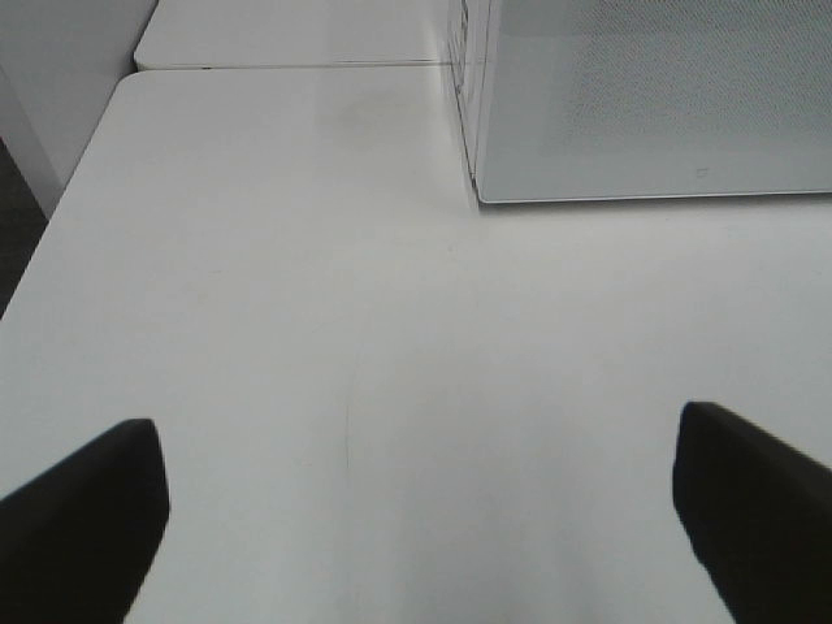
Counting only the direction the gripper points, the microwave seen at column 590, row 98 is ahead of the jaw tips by 37 cm.
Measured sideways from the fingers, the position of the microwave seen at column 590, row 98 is 13 cm to the right.
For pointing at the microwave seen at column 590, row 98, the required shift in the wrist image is up.
